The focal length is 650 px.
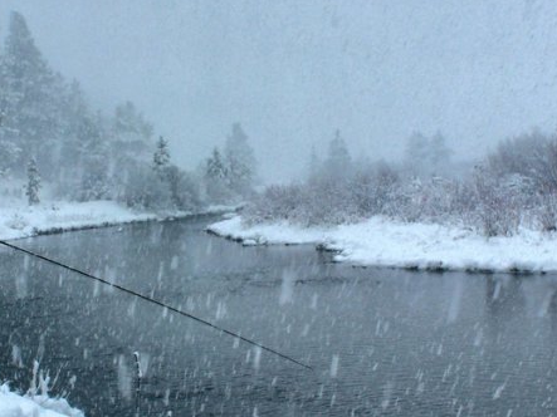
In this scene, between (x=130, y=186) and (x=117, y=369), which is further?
(x=130, y=186)

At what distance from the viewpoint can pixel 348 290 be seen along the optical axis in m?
15.6

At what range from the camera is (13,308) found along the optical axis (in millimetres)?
13231

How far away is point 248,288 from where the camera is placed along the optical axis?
53.6 ft

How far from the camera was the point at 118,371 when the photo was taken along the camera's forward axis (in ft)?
29.5

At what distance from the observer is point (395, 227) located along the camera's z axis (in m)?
25.1

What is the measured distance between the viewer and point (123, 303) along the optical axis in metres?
14.1

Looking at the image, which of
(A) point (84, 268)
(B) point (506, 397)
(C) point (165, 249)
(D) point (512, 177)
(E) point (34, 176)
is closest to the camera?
(B) point (506, 397)

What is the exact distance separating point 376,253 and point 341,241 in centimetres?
433

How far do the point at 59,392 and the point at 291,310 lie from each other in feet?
20.3

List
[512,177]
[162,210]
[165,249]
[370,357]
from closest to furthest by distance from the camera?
[370,357], [165,249], [512,177], [162,210]

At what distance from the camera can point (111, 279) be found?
17.3 m

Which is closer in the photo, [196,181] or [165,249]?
[165,249]

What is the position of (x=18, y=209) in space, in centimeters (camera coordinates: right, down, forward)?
(-1593, 3, 3865)

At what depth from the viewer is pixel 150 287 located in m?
16.1

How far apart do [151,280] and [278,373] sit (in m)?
8.78

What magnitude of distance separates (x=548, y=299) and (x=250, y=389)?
8195 millimetres

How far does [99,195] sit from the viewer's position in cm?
5325

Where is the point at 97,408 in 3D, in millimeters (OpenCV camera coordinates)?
(-2066, 2254, 7409)

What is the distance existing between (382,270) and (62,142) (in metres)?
51.8

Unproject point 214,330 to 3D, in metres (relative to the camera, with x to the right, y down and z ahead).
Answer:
(-1.14, 2.10, 11.43)

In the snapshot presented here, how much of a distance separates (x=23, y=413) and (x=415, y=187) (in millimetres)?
27966

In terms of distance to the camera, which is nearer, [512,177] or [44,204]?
[512,177]
